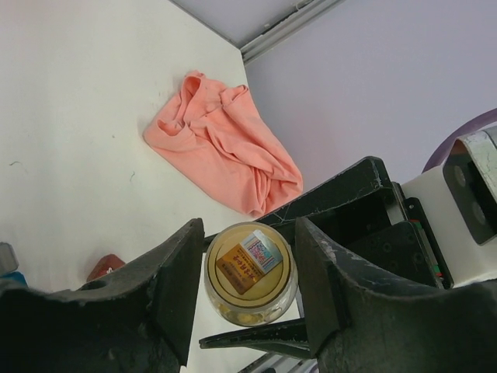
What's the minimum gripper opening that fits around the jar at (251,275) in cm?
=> Around 4.0 centimetres.
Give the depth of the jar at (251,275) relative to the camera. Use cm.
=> Around 13.0 centimetres.
